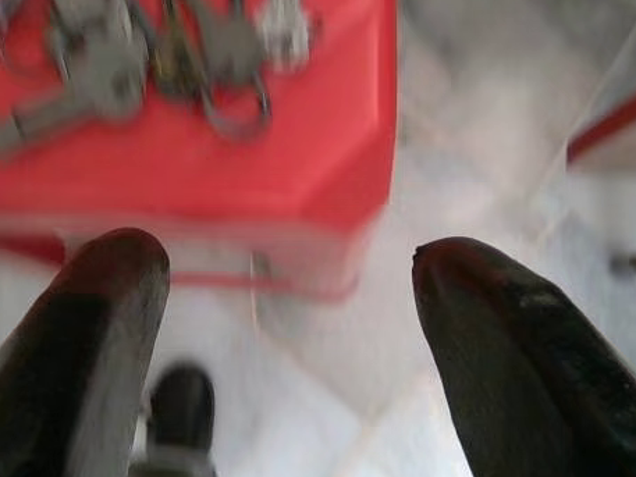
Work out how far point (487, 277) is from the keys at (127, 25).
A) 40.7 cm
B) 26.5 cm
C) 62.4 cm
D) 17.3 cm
D) 17.3 cm

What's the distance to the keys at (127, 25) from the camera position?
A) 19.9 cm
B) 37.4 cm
A) 19.9 cm

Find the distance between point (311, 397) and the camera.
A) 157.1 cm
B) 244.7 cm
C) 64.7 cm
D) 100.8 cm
C) 64.7 cm

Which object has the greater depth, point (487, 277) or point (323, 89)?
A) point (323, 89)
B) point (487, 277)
A) point (323, 89)

